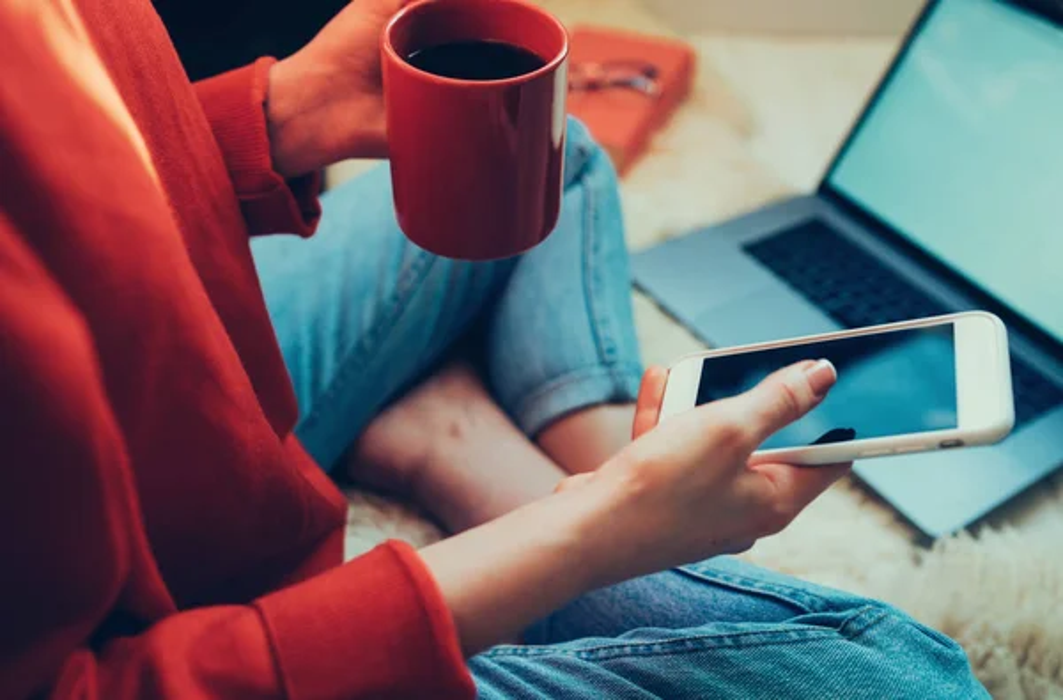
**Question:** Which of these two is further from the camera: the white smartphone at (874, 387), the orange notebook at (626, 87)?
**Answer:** the orange notebook

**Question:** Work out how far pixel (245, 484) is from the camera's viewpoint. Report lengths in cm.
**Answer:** approximately 47.9 cm

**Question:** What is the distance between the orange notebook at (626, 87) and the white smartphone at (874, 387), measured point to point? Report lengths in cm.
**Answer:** approximately 40.2 cm

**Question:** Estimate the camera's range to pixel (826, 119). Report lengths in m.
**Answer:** approximately 0.932 m

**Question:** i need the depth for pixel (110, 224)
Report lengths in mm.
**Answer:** approximately 414 mm

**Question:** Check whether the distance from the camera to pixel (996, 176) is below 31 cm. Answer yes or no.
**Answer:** no

